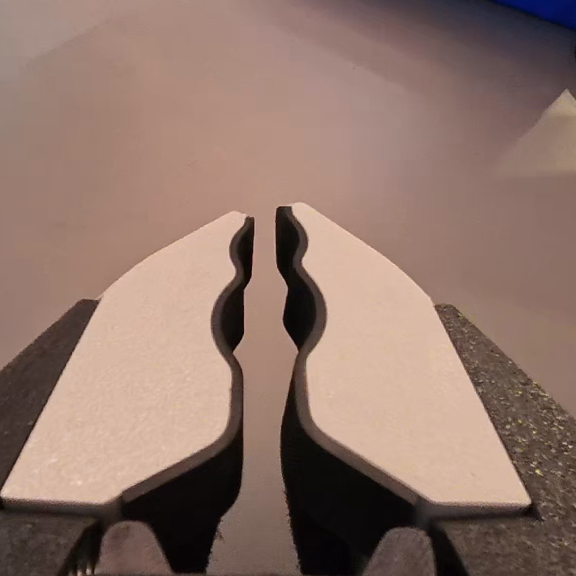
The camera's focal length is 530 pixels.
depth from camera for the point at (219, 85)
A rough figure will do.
30 cm
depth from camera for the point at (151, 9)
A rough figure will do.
34 cm
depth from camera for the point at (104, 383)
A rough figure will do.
8 cm
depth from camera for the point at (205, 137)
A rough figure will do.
27 cm
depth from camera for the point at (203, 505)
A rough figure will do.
7 cm
